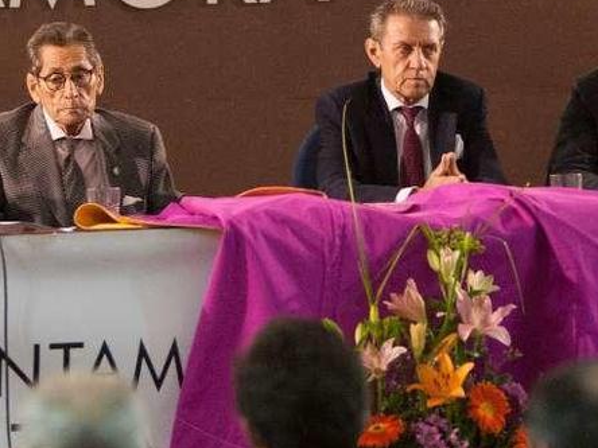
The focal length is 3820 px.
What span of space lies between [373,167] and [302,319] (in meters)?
5.27

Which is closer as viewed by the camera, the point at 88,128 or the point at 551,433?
the point at 551,433

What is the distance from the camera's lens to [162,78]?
12809 millimetres

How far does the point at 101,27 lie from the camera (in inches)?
497

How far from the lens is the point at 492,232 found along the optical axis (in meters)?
7.83

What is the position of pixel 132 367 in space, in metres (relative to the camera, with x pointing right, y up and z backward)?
(-0.34, -0.29, -7.79)

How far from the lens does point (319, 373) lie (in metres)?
4.52

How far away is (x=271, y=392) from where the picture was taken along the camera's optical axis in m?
4.51

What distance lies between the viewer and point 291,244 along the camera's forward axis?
763 centimetres

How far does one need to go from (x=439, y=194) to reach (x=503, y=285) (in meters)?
0.38

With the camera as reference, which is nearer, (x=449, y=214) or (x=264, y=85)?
(x=449, y=214)

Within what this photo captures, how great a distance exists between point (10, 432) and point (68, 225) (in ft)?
7.08

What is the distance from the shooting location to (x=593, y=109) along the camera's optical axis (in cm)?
1024

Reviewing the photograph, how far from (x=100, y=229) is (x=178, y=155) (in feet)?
16.1

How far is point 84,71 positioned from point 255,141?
3.03 meters

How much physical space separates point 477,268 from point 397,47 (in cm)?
240

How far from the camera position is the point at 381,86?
33.6ft

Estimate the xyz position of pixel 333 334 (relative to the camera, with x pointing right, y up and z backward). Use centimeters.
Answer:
(4, -14, -470)

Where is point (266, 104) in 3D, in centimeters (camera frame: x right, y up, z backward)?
(-11, 41, -1292)

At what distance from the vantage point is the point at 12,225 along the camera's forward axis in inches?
318

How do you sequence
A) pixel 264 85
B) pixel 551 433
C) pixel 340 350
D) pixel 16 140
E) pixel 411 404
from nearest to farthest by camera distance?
pixel 551 433 < pixel 340 350 < pixel 411 404 < pixel 16 140 < pixel 264 85

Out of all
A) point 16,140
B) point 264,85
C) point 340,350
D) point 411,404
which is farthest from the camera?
point 264,85

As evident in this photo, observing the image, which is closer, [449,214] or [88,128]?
[449,214]
